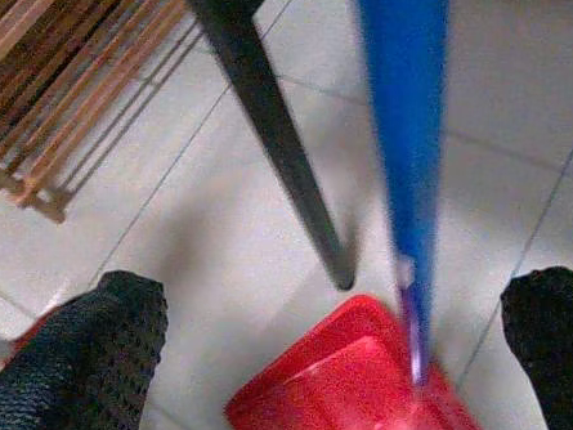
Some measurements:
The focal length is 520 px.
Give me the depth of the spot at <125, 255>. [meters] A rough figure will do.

0.81 m.

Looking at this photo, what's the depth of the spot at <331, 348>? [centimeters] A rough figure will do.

64 cm.

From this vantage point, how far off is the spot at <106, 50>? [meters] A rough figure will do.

0.92 m.

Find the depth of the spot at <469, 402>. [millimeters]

572 mm.

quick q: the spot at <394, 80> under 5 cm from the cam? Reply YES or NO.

NO.

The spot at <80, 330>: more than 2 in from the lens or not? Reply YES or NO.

YES.

